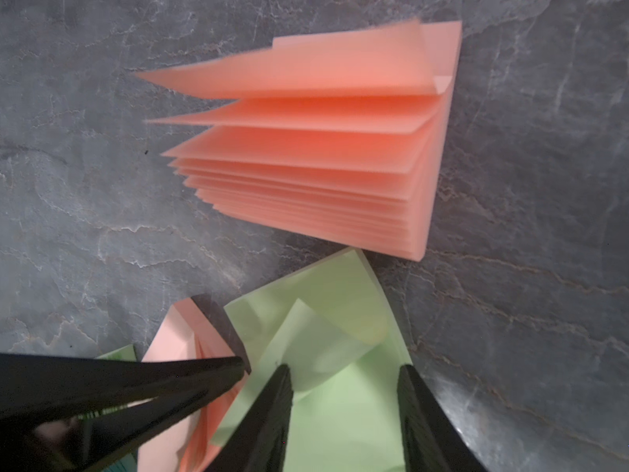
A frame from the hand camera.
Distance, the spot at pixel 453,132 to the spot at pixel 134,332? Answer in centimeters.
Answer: 22.7 centimeters
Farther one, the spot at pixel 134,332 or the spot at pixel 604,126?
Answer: the spot at pixel 134,332
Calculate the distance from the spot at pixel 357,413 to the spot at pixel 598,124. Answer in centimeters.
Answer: 13.5 centimeters
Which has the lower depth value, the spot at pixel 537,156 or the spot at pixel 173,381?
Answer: the spot at pixel 537,156
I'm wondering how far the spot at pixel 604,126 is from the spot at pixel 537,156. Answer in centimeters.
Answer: 2.0 centimeters
